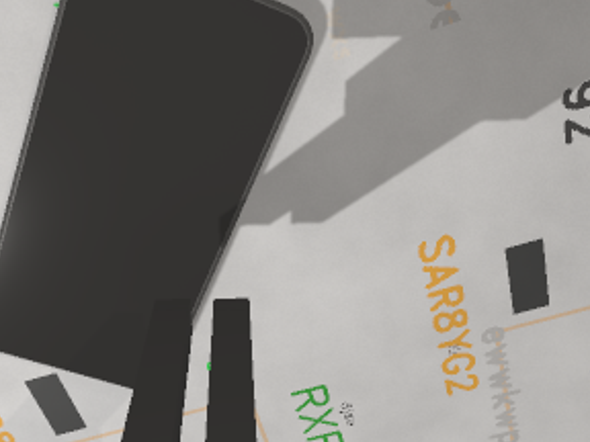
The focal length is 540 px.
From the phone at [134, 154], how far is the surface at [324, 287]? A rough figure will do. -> 8 cm
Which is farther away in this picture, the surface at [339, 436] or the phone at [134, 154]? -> the surface at [339, 436]
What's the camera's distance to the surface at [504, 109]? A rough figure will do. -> 17 cm
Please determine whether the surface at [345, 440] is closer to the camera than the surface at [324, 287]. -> no
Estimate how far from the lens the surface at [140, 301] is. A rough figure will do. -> 18 cm
